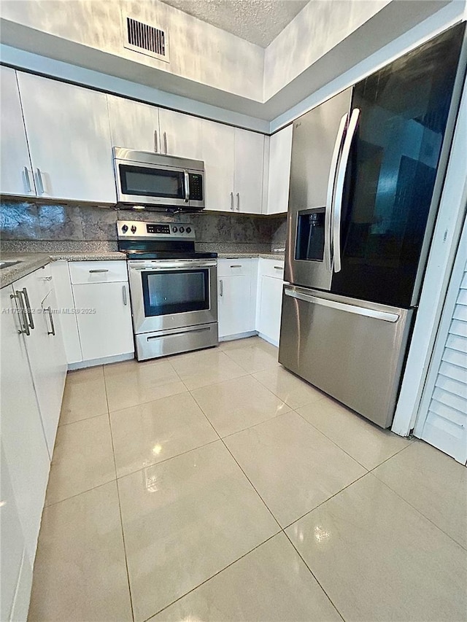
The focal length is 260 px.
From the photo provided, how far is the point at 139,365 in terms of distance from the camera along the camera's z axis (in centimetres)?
222

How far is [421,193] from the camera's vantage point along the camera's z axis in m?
1.16

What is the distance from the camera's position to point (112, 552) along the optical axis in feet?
2.91

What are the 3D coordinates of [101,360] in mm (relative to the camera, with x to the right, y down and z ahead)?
(-1103, 416, 2191)

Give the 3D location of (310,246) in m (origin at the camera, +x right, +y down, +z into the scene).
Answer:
(0.52, -0.44, 1.78)

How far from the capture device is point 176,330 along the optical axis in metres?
2.36

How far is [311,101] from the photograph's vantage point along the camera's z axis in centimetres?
219

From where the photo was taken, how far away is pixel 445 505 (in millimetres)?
1057

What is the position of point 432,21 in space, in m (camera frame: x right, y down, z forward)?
(1.05, -1.53, 1.38)

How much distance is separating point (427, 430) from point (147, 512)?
4.60ft

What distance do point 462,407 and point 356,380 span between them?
471 mm

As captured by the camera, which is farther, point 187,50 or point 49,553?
point 187,50

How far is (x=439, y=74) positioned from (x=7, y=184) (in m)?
2.49

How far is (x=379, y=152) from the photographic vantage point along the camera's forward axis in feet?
4.22

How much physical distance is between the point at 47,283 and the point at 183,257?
99 centimetres

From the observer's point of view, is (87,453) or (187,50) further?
(187,50)

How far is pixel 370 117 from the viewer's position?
130 cm

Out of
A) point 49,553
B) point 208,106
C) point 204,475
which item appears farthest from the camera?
point 208,106

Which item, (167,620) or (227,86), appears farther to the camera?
(227,86)

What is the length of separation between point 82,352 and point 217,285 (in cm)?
125

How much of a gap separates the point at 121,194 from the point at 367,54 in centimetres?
194

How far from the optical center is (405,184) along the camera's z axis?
1.21 m

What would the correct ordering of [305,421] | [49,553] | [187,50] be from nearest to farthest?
[49,553] < [305,421] < [187,50]
